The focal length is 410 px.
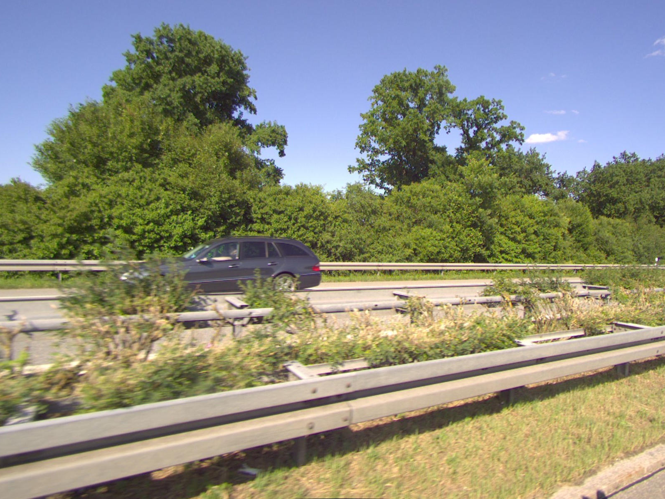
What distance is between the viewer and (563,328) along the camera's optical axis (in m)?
4.16

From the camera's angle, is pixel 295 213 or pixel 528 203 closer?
pixel 295 213

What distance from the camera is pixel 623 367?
14.9ft

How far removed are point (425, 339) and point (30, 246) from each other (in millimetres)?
15652

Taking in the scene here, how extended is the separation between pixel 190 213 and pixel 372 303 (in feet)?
45.0

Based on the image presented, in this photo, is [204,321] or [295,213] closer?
[204,321]

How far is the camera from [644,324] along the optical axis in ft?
13.3

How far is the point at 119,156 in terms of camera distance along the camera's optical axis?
19.2m

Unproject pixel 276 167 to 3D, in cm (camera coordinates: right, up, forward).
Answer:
(-441, 626, 3265)

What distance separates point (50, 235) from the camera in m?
13.8

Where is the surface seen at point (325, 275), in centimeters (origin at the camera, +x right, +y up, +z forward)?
(-17, -63, 1049)

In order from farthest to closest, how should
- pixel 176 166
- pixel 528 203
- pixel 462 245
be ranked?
pixel 528 203
pixel 462 245
pixel 176 166

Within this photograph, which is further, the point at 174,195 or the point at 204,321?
the point at 174,195

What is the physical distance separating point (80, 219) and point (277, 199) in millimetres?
7675

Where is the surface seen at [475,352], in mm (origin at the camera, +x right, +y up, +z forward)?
(1147, -797, 3251)

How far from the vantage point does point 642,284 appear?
6901 mm

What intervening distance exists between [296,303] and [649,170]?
6882 cm

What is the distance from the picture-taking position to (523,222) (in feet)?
88.4

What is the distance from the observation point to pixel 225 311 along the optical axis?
344cm

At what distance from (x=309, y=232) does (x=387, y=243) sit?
488cm

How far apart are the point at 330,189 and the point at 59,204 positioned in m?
13.6

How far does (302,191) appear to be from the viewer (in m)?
20.6

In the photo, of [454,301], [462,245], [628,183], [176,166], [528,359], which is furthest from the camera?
[628,183]
